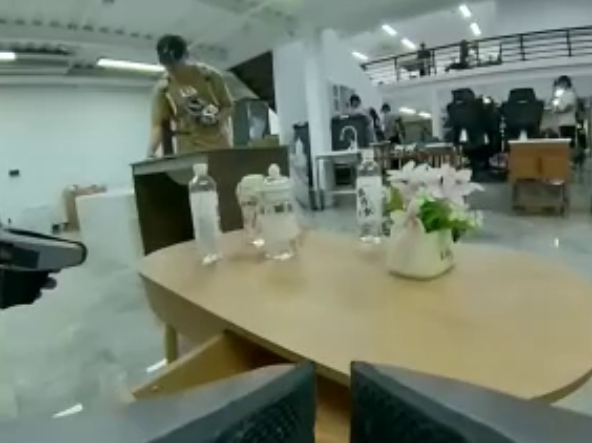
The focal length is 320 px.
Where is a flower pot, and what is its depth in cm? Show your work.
Position in the image: (418, 252)
Edge pixels: (387, 252), (452, 252)
Apparent span = 452 − 387 = 65 px
Real span ≈ 11.3 cm
Distance from the camera = focal length × real span ÷ apparent span = 320 × 11.3 ÷ 65 = 55.6 cm
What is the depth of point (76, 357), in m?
1.032
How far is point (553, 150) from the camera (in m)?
2.638
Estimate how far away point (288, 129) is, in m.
5.031
